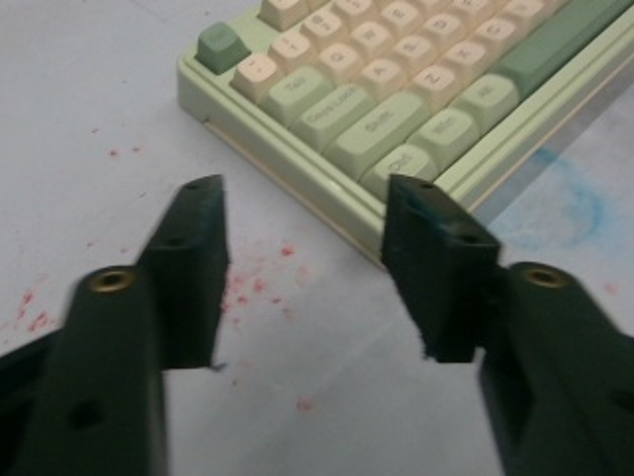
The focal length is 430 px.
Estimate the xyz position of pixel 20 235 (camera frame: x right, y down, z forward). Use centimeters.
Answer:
(-13.7, -0.1, 18.7)

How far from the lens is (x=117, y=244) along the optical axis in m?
0.179

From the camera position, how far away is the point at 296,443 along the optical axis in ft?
0.439

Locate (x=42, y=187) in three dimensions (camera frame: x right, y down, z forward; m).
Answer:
(-0.136, -0.025, 0.202)

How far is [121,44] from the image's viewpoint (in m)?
0.260

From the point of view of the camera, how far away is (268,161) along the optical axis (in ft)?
0.595

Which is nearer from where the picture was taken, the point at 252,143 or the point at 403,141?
the point at 403,141

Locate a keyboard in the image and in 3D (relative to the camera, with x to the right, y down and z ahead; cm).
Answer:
(417,90), at (3.8, -5.7, 16.9)

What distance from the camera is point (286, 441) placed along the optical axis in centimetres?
13.4

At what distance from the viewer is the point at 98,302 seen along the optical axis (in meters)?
0.069

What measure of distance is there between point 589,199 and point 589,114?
0.149ft

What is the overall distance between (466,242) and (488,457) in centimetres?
8.1

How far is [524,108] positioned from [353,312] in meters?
0.100

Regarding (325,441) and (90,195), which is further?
(90,195)

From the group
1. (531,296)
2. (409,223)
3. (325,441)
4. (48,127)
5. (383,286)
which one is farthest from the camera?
(48,127)

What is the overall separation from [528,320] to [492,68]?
13.5 centimetres

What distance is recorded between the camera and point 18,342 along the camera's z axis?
159 millimetres

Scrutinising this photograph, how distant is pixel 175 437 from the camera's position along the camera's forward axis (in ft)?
0.449
